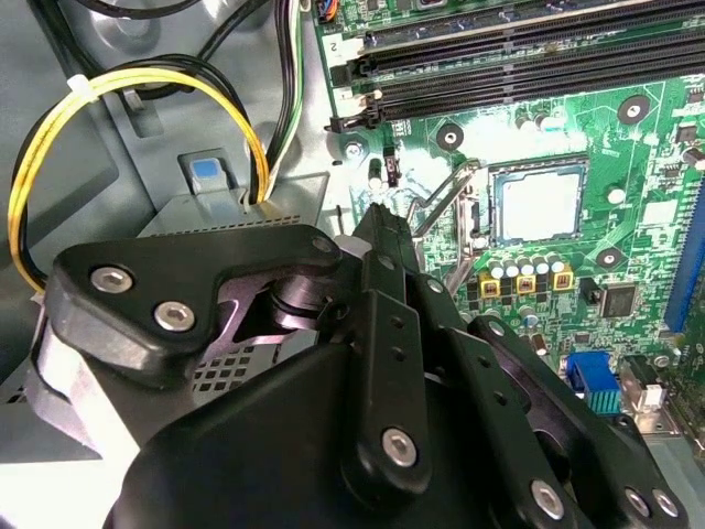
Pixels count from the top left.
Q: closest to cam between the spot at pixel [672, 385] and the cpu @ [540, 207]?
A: the cpu @ [540, 207]
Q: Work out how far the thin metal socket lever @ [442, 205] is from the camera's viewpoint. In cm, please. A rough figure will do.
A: 21 cm
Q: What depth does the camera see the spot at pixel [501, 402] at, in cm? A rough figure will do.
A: 9 cm
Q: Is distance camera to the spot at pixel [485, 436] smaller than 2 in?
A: no
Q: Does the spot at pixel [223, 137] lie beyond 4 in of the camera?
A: yes
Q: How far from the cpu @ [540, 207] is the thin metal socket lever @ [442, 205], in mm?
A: 45 mm
